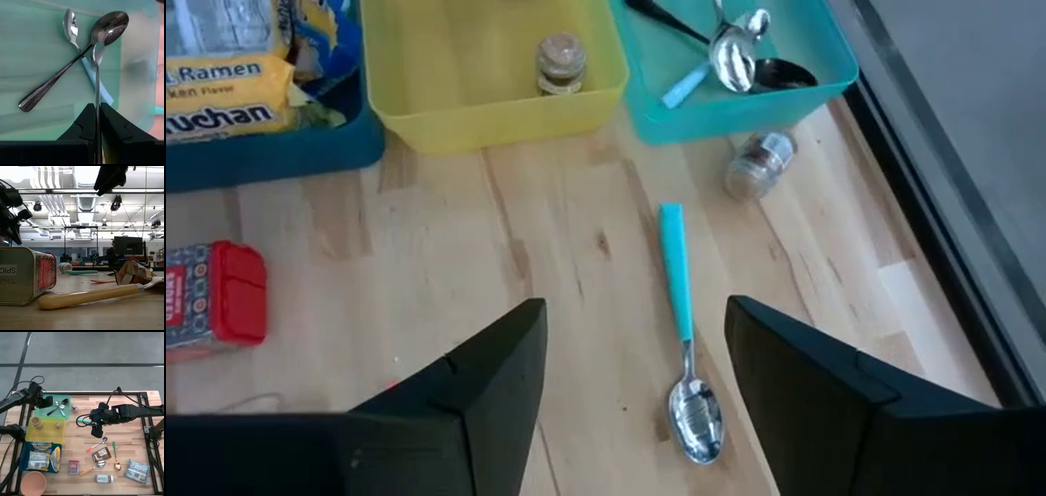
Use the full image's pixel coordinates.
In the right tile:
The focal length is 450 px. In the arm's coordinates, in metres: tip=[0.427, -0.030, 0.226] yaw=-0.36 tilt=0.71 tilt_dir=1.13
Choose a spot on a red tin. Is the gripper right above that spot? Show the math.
Red tin: at (216, 298)
Spot straight below the gripper: (596, 378)
Error right in the image ≈ -0.234 m
Error up in the image ≈ 0.041 m
Image right, in the arm's axes = (cos(yaw), sin(yaw)) = (cos(-0.36), sin(-0.36)) = (0.936, -0.352)
Image up, in the arm's axes = (-sin(yaw), cos(yaw)) = (0.352, 0.936)
Move = error right × image right + error up × image up = -0.234 × (0.936, -0.352) + 0.041 × (0.352, 0.936) = (-0.205, 0.121) m
Target = tip + move = (0.427, -0.030) + (-0.205, 0.121) = (0.222, 0.091) m
Distance to move = √((-0.205)² + 0.121²) = 0.238 m
Lined up (within 0.02 m)? 0.238 ≥ 0.02, so no
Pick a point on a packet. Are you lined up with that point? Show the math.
Packet: at (235, 83)
Spot straight below the gripper: (596, 378)
Error right in the image ≈ -0.213 m
Error up in the image ≈ 0.152 m
Image right, in the arm's axes = (cos(yaw), sin(yaw)) = (cos(-0.36), sin(-0.36)) = (0.936, -0.352)
Image up, in the arm's axes = (-sin(yaw), cos(yaw)) = (0.352, 0.936)
Move = error right × image right + error up × image up = -0.213 × (0.936, -0.352) + 0.152 × (0.352, 0.936) = (-0.146, 0.217) m
Target = tip + move = (0.427, -0.030) + (-0.146, 0.217) = (0.281, 0.187) m
Distance to move = √((-0.146)² + 0.217²) = 0.262 m
Lined up (within 0.02 m)? 0.262 ≥ 0.02, so no
